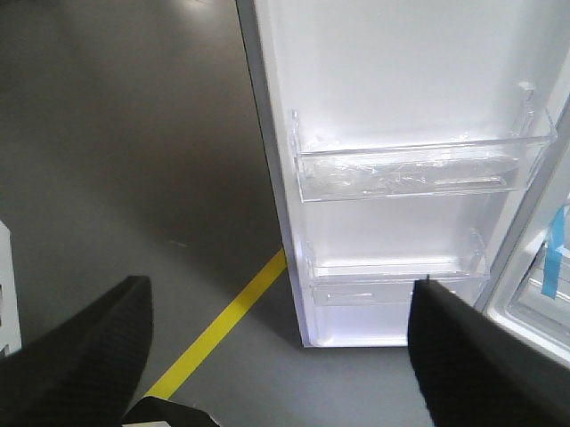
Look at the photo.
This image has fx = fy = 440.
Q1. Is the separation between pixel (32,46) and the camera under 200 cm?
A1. no

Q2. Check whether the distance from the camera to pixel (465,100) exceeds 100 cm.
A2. no

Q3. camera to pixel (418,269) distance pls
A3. 77.4 cm

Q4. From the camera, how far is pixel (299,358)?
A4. 111.5 cm

